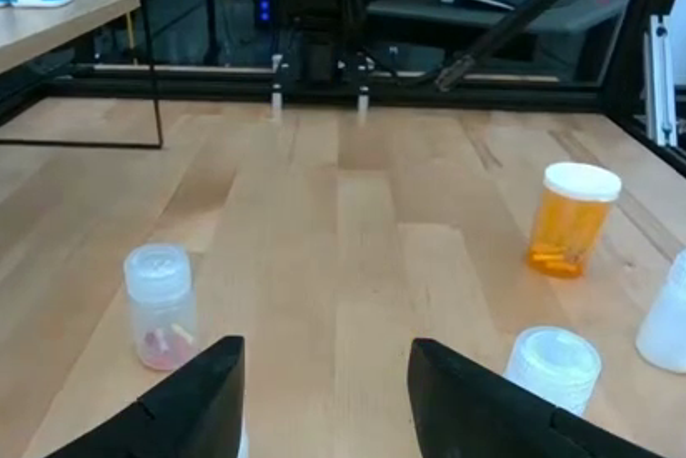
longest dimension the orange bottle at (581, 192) 7.5 centimeters.
